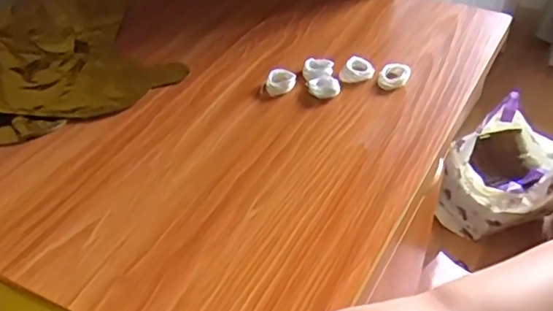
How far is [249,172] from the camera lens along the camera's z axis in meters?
0.447

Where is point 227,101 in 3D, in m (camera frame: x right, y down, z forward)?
(-0.045, -0.051, 0.516)

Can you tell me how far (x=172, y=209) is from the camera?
41.9cm

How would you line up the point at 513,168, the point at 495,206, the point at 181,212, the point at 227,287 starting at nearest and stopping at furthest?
the point at 227,287, the point at 181,212, the point at 495,206, the point at 513,168

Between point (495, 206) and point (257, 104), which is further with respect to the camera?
point (495, 206)

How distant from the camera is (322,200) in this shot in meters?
0.416

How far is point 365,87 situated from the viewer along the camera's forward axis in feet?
1.714

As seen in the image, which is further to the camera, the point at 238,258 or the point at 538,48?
the point at 538,48

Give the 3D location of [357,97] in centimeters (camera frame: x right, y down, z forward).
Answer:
(7.5, -5.4, 51.2)

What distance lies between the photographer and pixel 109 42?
1.957ft

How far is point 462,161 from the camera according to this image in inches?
48.56

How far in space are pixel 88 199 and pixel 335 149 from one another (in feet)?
0.676

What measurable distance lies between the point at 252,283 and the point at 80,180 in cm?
17.8

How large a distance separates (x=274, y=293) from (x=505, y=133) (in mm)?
1107

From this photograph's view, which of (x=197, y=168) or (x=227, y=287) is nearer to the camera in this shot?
(x=227, y=287)

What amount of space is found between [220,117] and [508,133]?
3.307 ft

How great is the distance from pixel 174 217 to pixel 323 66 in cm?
22.1

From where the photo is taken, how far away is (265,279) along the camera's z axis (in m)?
0.372

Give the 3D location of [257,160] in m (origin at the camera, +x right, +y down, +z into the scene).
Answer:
(-0.016, 0.004, 0.457)

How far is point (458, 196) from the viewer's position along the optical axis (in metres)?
1.306

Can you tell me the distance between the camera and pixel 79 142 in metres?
0.486

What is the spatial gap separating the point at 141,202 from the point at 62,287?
8.6 centimetres

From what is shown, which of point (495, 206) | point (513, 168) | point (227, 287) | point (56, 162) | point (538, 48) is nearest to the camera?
point (227, 287)
